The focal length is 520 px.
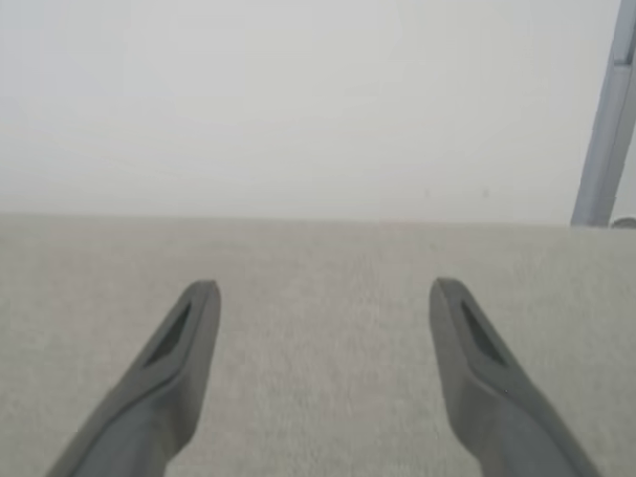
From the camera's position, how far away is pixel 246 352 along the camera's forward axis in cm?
29.7

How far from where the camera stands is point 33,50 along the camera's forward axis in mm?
550

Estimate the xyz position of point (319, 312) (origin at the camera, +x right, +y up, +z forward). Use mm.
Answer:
(0, -47, 325)

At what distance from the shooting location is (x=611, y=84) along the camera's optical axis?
20.96 inches

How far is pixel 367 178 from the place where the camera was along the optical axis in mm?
608

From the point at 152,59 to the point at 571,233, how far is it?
17.69 inches

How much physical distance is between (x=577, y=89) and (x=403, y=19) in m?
0.200

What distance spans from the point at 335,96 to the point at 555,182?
0.273 m

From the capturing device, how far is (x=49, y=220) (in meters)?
0.450

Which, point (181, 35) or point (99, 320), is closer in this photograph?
point (99, 320)

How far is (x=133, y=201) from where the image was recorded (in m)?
0.644

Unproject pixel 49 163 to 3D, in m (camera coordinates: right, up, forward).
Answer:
(-0.333, 0.093, 0.623)

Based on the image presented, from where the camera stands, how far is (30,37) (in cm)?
54.1

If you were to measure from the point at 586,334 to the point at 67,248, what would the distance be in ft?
1.215

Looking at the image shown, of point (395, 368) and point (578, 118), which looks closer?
point (395, 368)

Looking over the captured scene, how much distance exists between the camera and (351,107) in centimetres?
56.3

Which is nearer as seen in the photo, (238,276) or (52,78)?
(238,276)
